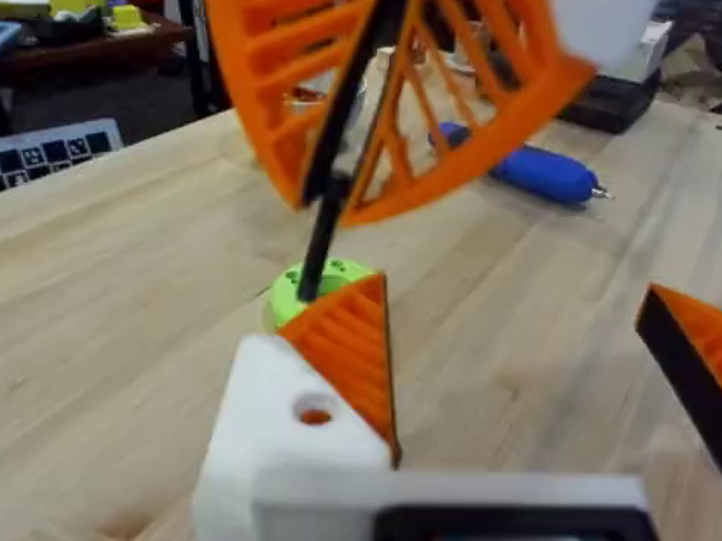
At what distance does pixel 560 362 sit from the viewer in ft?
1.309

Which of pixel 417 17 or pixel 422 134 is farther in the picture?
pixel 422 134

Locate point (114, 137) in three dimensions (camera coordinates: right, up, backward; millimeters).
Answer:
(-650, 352, -1508)

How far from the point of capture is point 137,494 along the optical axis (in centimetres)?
31.2

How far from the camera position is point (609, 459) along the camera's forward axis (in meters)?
0.335

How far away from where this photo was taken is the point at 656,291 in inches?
6.12

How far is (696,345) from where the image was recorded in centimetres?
13.8

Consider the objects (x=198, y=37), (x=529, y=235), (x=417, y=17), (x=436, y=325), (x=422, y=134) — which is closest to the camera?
(x=417, y=17)

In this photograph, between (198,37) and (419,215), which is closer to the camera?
(419,215)

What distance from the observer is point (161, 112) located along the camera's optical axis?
10.361ft

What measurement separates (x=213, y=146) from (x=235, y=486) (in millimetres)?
628

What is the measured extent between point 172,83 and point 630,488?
3.870 metres

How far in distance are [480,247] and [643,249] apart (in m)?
0.158

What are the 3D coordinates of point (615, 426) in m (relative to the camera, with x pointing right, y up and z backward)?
(0.165, -0.101, -0.354)

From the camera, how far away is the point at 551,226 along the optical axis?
0.553m

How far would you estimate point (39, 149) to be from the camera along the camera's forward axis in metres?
1.423

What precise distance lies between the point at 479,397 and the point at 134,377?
232 millimetres

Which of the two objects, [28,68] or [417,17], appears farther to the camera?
[28,68]

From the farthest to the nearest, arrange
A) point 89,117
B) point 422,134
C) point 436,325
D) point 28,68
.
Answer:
1. point 89,117
2. point 28,68
3. point 422,134
4. point 436,325

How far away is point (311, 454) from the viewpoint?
10.2cm

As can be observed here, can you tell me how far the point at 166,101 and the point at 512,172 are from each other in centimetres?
311.5

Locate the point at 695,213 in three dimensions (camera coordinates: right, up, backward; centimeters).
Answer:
(35.7, 6.1, -58.2)

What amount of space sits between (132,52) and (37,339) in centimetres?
124.4
